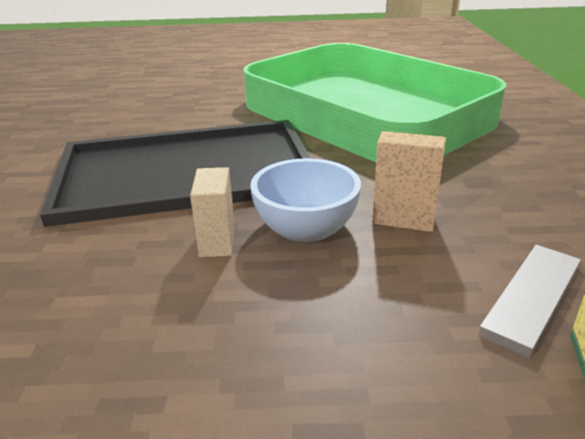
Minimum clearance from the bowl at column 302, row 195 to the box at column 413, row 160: 1 cm
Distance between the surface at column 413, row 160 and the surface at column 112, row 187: 26 cm
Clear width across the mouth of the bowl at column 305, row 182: 7 cm
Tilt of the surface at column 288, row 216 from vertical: 5°
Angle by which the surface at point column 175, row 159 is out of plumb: 90°
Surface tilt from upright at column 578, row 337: 1°
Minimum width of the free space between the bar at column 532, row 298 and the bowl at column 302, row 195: 11 cm
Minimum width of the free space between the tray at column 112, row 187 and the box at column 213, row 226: 3 cm
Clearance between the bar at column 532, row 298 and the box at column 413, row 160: 7 cm
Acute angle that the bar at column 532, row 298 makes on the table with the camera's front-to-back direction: 39°
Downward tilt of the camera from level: 32°
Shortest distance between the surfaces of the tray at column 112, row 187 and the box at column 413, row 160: 5 cm
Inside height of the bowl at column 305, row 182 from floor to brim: 3 cm
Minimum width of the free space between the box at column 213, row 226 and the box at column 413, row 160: 11 cm
